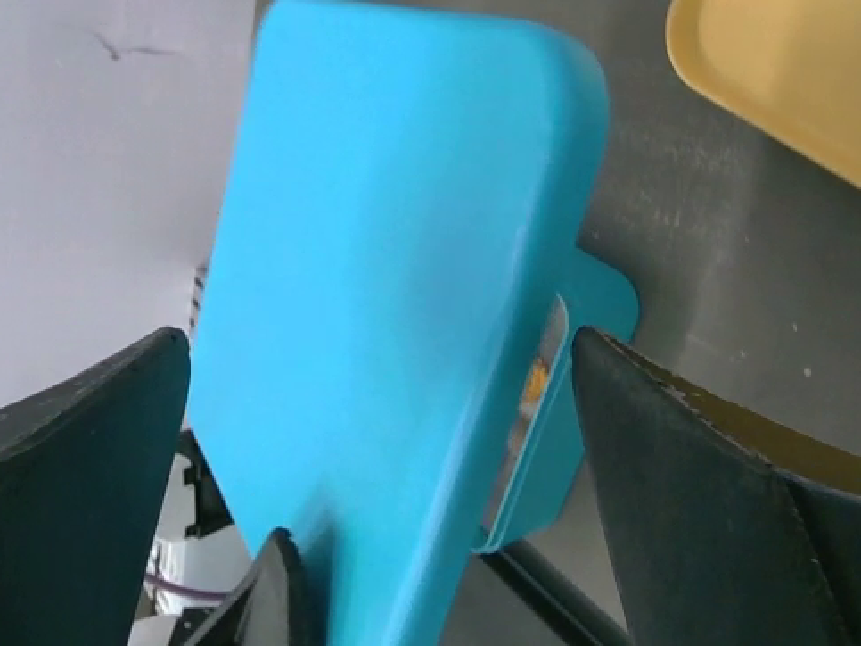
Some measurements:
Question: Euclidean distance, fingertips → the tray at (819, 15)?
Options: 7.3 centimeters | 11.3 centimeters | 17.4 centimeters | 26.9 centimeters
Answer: 26.9 centimeters

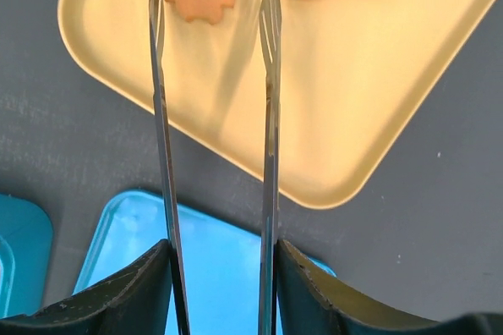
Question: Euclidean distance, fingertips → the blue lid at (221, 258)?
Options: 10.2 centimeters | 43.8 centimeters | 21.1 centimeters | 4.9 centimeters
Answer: 10.2 centimeters

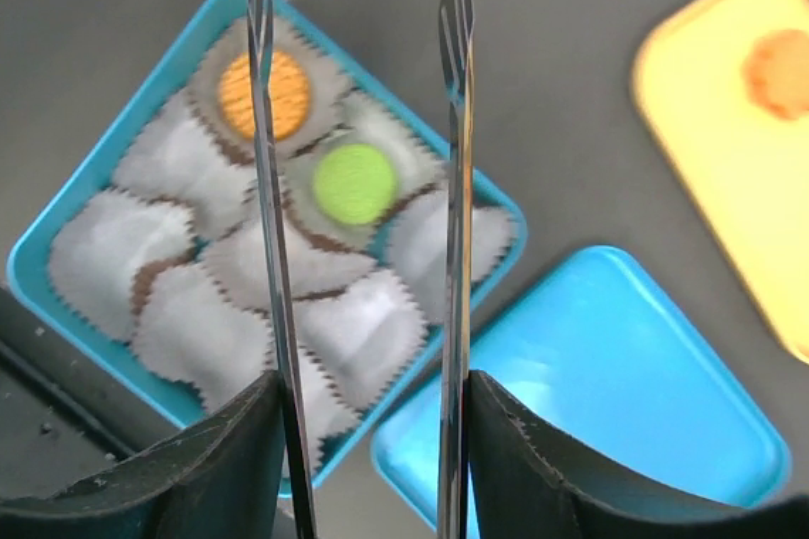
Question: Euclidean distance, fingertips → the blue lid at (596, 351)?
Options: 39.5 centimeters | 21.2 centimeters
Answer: 21.2 centimeters

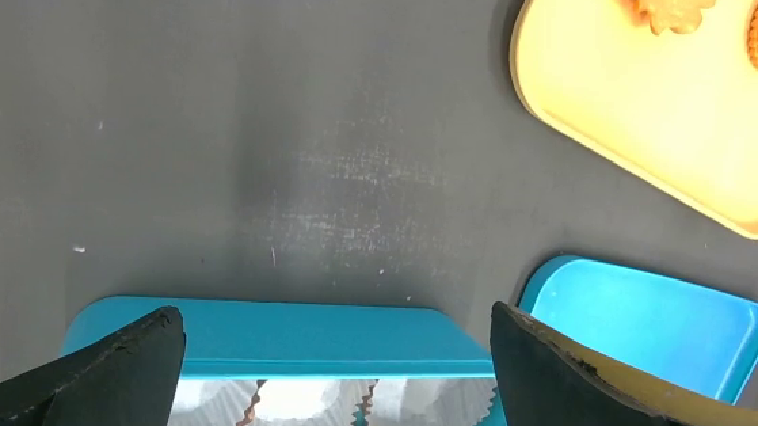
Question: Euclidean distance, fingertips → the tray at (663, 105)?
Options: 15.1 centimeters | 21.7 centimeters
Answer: 21.7 centimeters

